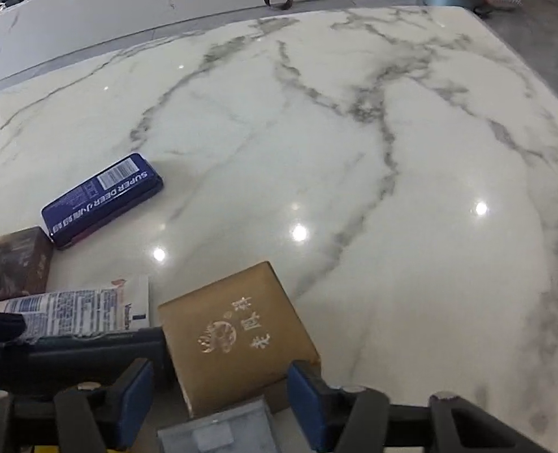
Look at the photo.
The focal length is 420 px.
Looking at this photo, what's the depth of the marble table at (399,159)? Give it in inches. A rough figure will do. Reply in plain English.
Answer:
About 12in.
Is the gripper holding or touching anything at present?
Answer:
The gripper's fingers are positioned around the near end of the brown box, but it is unclear whether they are touching it.
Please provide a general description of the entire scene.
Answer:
The image shows a glossy white marble surface with grey veining, on which several small packaged items are gathered towards the lower left. Dark gripper fingers enter from the bottom edge, while much of the surface to the right remains clear. Bright spots of reflected light are visible on the polished surface.
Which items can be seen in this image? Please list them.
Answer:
Brown cardboard box, dark blue packet, dark box, white printed packet, black cylindrical object, grey object, gripper fingers, marble surface
